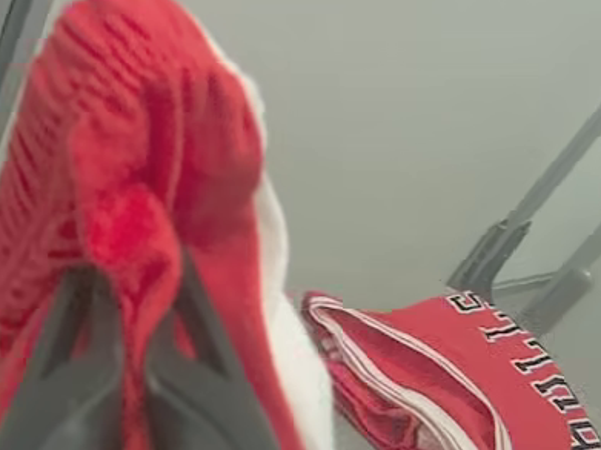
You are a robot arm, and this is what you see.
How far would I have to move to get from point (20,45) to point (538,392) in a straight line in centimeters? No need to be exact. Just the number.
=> 46
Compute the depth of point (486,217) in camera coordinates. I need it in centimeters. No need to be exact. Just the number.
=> 132
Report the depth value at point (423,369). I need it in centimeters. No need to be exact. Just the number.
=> 51
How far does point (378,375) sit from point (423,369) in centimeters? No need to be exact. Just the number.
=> 4
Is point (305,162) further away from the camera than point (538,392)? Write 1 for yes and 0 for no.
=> 1
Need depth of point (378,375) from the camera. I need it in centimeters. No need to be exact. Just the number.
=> 48
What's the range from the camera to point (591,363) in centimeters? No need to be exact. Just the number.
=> 122
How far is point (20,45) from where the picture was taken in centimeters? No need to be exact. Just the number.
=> 58
